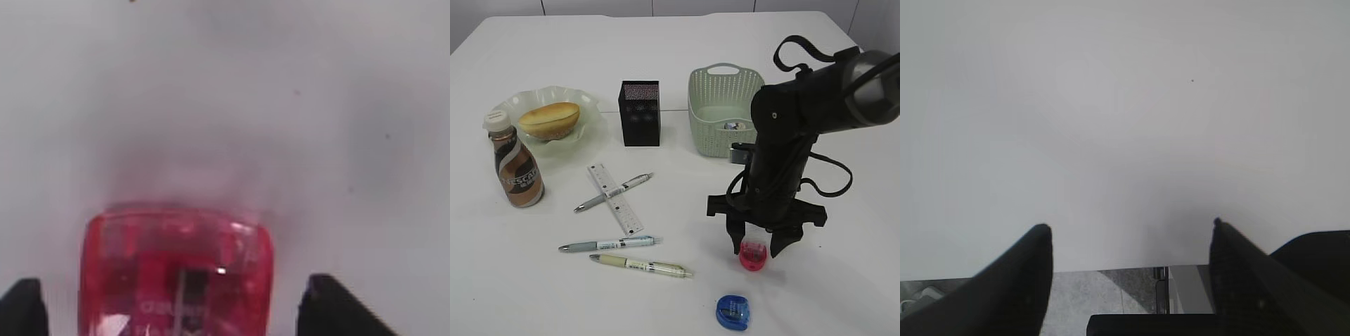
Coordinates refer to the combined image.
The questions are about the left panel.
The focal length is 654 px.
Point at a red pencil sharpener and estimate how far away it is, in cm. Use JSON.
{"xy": [175, 307], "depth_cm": 12.1}
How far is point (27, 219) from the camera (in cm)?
13.6
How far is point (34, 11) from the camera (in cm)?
11.9
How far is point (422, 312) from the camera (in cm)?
14.2
